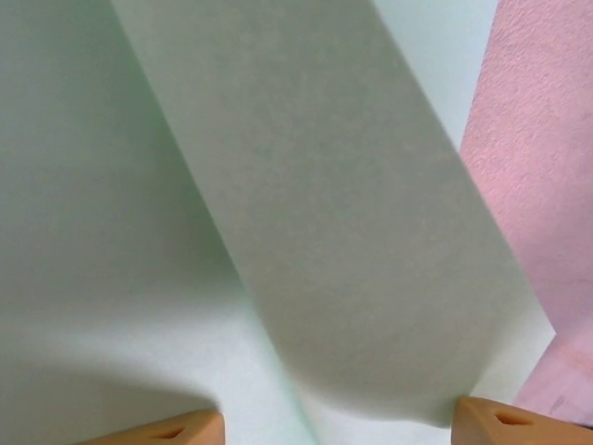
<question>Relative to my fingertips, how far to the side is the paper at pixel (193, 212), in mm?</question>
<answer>20 mm left, roughly.</answer>
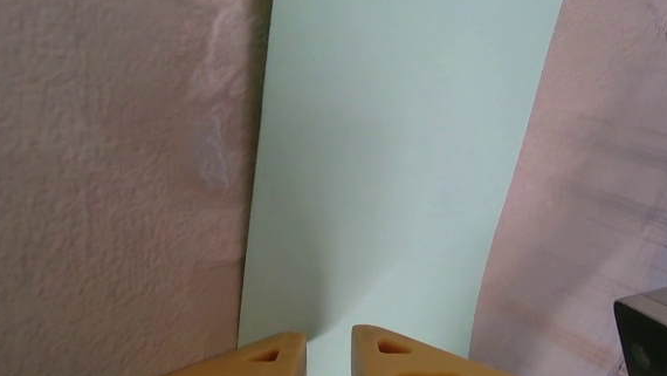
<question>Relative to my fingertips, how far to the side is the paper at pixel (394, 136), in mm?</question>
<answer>14 mm right, roughly.</answer>
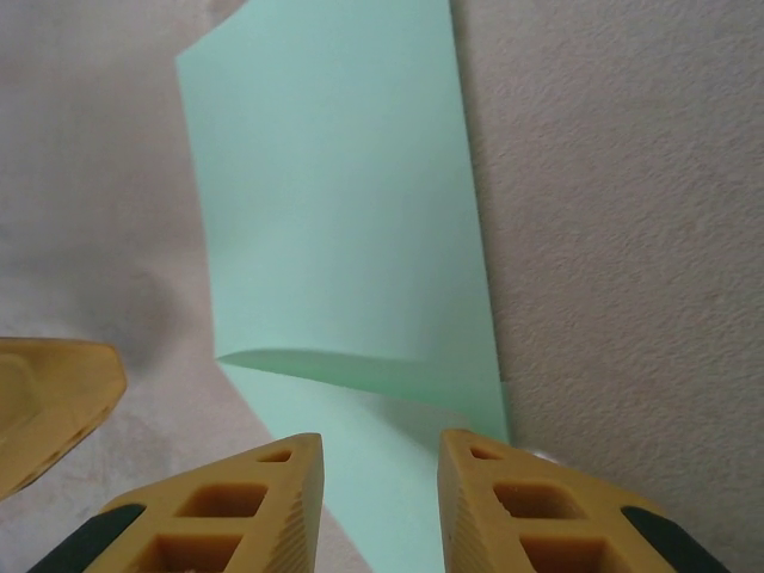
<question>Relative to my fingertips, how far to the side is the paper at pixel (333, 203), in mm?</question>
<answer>13 mm left, roughly.</answer>
